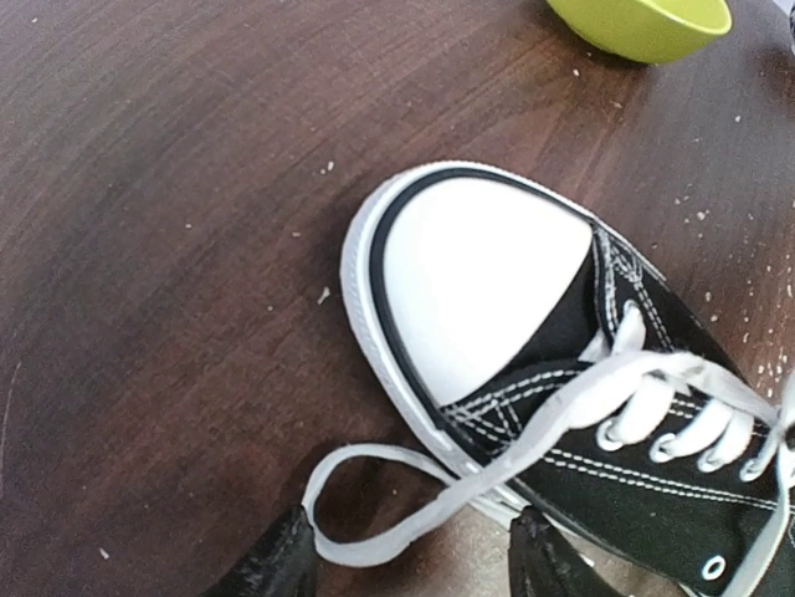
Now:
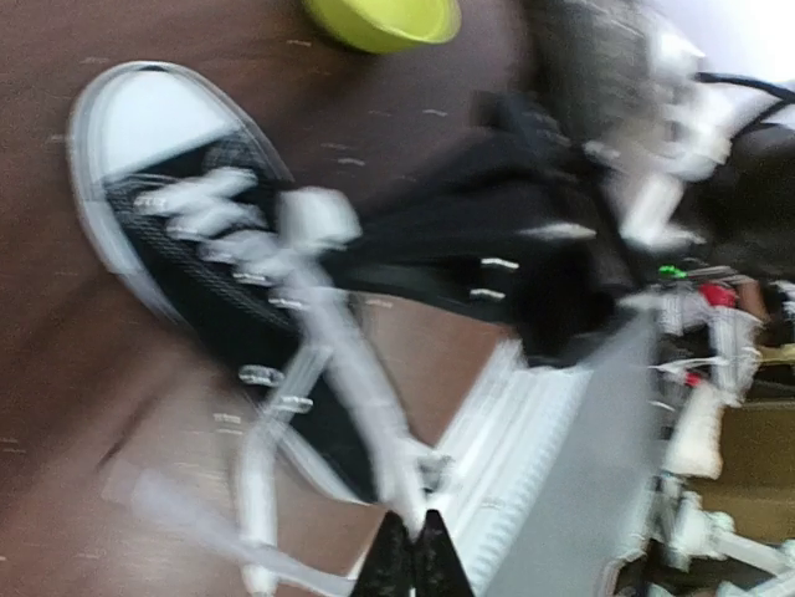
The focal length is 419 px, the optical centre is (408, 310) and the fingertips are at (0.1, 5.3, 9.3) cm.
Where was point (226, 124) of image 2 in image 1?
[589, 236]
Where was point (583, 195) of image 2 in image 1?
out of view
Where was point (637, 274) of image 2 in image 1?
out of view
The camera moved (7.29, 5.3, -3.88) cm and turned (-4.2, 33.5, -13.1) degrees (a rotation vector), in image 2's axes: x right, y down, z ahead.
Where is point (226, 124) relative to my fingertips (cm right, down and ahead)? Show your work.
Match in image 1: (589, 236)
Lens distortion: too large to triangulate
Estimated depth ≈ 16.5 cm
Right of the camera ≈ -8.2 cm
Down from the camera ≈ -8.4 cm
From the fingertips = (right, down, depth) - fingertips = (-8.2, -8.4, 16.5) - (0.1, 5.3, 9.3) = (-8.3, -13.7, 7.2) cm
Between the fingers? no
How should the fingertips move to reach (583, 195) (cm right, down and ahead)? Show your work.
Match in image 1: out of view, so can't triangulate
Estimated depth ≈ 12.6 cm
Right of the camera ≈ 5.7 cm
Down from the camera ≈ -3.8 cm
From the fingertips = (right, down, depth) - fingertips = (5.7, -3.8, 12.6) - (0.1, 5.3, 9.3) = (5.6, -9.1, 3.3) cm
Between the fingers? no
